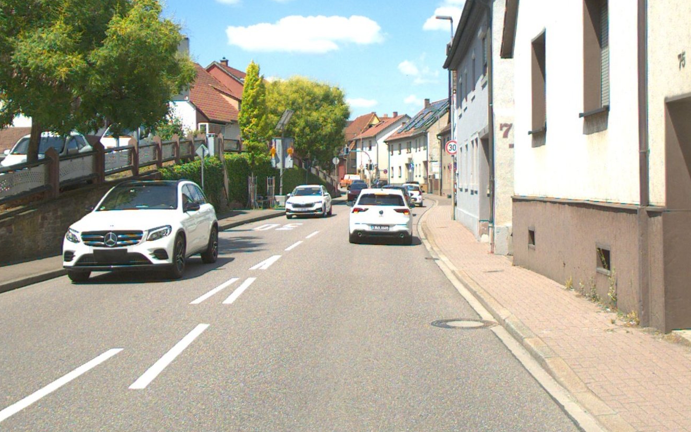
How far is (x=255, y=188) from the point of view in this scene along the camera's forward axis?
48.9 metres

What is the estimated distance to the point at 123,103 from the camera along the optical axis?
20.5 metres

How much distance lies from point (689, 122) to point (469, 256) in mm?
11329

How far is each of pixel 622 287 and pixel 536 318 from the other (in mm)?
1013

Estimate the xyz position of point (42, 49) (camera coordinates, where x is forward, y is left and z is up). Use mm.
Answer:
(16788, 5927, 3103)

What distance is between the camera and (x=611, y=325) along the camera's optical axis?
876 centimetres

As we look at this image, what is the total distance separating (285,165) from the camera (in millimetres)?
52423

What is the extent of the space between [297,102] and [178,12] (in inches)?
1608

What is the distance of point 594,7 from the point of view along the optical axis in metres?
11.0

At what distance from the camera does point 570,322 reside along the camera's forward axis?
9.24 meters

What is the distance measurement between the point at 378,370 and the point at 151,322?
11.8ft

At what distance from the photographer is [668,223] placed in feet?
26.4

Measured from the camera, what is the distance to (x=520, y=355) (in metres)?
7.96

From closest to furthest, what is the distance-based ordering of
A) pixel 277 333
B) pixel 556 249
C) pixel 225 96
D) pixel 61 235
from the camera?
pixel 277 333, pixel 556 249, pixel 61 235, pixel 225 96

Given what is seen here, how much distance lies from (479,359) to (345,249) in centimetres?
1361

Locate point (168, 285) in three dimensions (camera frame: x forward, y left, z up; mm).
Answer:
(13741, 2818, -1050)

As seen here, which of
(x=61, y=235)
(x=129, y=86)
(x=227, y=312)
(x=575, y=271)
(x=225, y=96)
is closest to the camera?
(x=227, y=312)

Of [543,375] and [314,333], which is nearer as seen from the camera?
[543,375]

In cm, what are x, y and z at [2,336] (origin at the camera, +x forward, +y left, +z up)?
(912, 360, -120)

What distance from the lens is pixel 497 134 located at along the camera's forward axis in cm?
1960

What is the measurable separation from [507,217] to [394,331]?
10992mm

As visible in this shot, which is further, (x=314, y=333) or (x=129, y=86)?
(x=129, y=86)

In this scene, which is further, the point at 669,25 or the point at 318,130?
the point at 318,130
